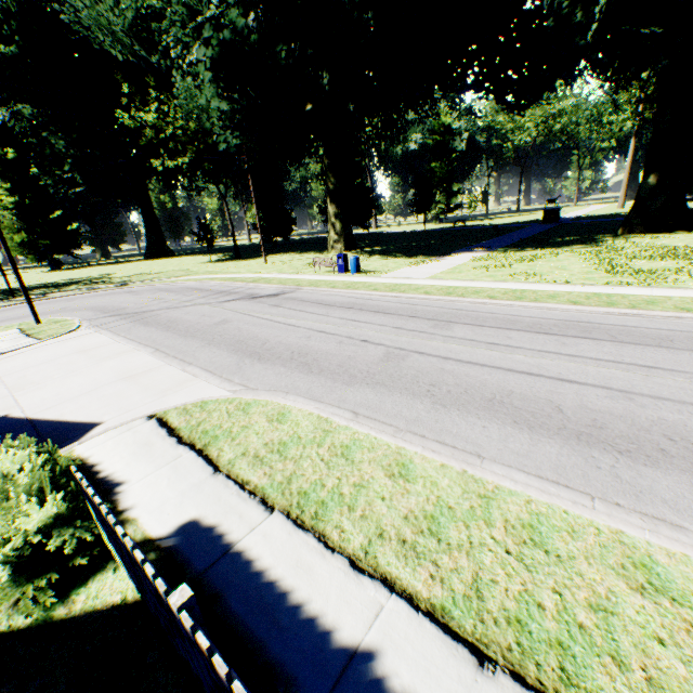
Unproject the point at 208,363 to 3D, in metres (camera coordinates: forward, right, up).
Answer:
(9.77, -3.89, -0.47)

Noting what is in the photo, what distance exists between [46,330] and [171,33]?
2048 cm

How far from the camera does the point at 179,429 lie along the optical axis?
6.50m

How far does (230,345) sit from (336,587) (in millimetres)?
8722

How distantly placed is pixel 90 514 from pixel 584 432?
7.12 m

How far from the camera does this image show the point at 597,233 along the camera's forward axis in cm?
2927

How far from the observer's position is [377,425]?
6.20 m

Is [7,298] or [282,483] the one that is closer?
[282,483]

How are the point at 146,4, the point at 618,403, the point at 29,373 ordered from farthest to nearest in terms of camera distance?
the point at 146,4
the point at 29,373
the point at 618,403

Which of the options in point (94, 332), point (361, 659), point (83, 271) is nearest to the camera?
point (361, 659)

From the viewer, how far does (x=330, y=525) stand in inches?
163

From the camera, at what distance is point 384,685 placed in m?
2.69

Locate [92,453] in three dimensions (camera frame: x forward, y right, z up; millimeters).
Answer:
(6062, -4443, -1866)

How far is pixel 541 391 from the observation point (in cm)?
666

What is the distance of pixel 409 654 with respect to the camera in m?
2.87

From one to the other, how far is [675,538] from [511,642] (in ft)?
7.60

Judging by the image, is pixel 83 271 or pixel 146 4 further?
pixel 83 271

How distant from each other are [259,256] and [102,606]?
40.8m

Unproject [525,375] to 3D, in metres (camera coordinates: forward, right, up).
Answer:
(7.34, 3.79, -0.61)

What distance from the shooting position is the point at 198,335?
12.5m

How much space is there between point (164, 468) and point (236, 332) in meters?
7.32

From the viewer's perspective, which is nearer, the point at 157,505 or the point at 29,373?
the point at 157,505

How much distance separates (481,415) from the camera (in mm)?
6141
